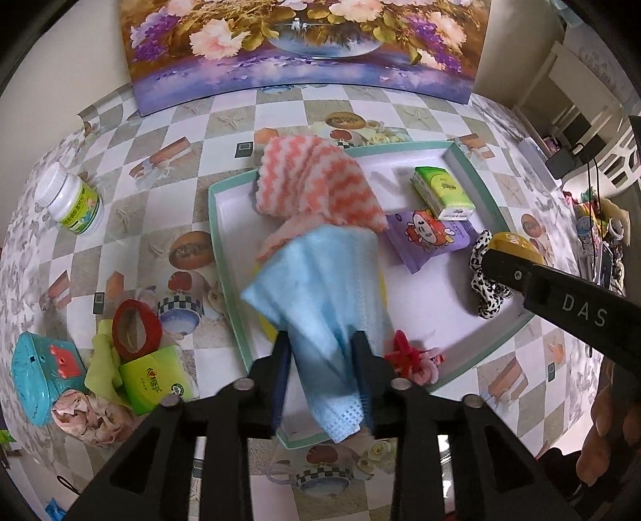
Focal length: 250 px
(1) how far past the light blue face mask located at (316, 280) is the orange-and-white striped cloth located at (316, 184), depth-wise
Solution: approximately 5.1 cm
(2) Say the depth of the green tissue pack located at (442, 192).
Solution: approximately 20.9 cm
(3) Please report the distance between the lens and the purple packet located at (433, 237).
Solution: approximately 20.7 cm
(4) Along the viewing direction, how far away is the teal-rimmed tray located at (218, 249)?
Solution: approximately 19.0 cm
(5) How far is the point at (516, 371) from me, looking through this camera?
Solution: approximately 20.2 cm
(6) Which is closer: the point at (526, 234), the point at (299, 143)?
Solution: the point at (299, 143)
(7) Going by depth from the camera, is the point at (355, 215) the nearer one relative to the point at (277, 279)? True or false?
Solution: false
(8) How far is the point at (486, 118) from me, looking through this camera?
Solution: approximately 32.3 cm
